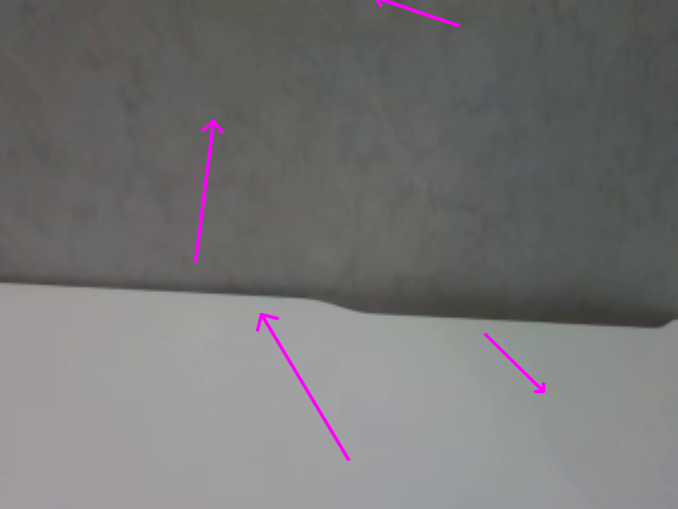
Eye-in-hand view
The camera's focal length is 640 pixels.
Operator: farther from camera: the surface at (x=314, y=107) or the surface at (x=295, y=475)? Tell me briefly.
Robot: The surface at (x=314, y=107), it's more distant.
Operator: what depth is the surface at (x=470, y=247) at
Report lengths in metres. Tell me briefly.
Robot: I'd estimate 0.599 metres.
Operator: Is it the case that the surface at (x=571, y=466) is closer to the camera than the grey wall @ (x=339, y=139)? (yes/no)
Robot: yes
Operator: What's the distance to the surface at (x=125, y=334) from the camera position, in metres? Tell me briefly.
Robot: The depth is 0.479 metres.
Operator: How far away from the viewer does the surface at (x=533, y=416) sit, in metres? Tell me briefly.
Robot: Depth: 0.456 metres.
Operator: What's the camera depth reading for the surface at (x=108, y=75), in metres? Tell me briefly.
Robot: Its depth is about 0.481 metres.
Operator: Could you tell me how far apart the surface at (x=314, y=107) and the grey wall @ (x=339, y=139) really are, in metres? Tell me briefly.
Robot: Estimated: 0.034 metres.
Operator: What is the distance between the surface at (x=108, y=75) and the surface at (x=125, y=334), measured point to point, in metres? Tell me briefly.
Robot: I get 0.192 metres.
